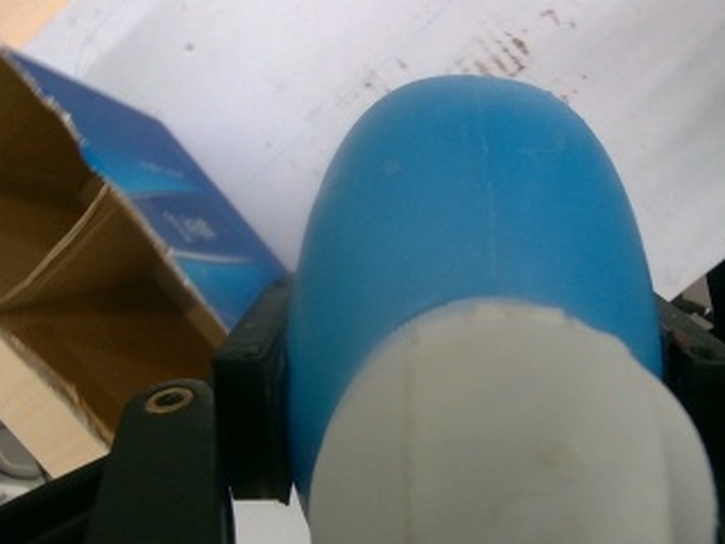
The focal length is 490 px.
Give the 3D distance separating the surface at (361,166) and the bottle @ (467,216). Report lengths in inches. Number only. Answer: 0.9
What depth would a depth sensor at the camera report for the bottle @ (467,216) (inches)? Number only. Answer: 2.8
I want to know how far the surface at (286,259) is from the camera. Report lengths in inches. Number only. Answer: 16.6
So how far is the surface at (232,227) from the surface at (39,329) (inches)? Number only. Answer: 5.4
